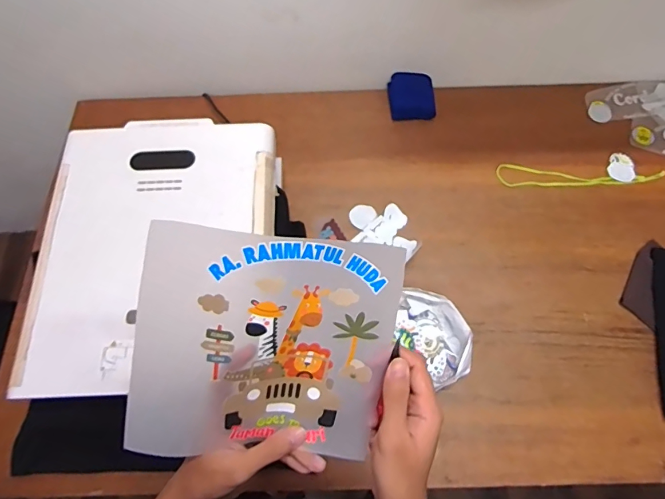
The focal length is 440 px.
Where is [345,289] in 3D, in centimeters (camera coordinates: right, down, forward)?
(1.0, 3.2, 34.7)

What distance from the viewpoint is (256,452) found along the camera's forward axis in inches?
14.69

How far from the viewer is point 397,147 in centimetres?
105.7

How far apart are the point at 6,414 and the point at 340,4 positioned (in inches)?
41.53

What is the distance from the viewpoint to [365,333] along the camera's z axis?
36.1 cm

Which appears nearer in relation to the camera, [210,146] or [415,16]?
[210,146]

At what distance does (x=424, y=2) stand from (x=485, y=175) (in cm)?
41.1

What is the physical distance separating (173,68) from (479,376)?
101.3cm

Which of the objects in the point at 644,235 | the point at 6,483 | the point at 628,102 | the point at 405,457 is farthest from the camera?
the point at 628,102

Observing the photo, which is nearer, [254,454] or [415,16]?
[254,454]

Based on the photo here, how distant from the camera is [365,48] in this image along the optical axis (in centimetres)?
106.9

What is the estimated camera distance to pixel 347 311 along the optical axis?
13.90 inches

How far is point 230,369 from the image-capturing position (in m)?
0.343

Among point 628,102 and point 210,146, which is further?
point 628,102

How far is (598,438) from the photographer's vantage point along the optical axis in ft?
2.636

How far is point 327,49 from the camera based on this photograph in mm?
1072

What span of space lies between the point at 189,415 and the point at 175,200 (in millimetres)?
525

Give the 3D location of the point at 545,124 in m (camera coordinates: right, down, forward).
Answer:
(0.522, -0.306, 1.072)

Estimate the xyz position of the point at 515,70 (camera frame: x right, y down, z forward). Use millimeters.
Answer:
(453, -445, 1085)

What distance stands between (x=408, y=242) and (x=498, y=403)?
35.9 centimetres

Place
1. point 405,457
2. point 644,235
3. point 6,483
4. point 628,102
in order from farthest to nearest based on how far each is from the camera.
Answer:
point 628,102, point 644,235, point 6,483, point 405,457

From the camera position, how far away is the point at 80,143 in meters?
0.840

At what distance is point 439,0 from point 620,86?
54.3 centimetres
